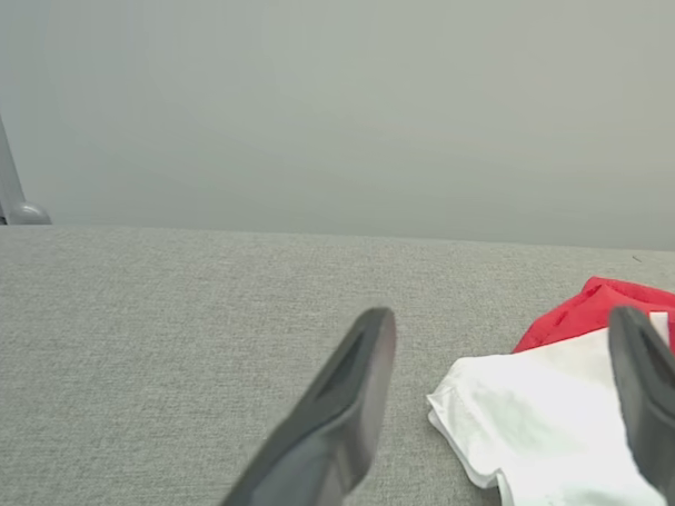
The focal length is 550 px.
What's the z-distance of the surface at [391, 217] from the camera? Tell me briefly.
About 68.9 cm.
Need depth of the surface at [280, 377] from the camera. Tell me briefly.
Roughly 28.7 cm from the viewpoint.
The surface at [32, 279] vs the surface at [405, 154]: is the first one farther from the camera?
no
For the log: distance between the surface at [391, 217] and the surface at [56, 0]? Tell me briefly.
Roughly 39.8 cm.
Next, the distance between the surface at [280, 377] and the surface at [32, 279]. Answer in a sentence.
That's roughly 18.4 cm.
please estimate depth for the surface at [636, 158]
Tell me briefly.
60.6 cm or so.
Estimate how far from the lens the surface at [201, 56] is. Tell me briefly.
Estimated at 62.4 cm.
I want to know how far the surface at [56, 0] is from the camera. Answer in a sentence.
The depth is 61.8 cm.
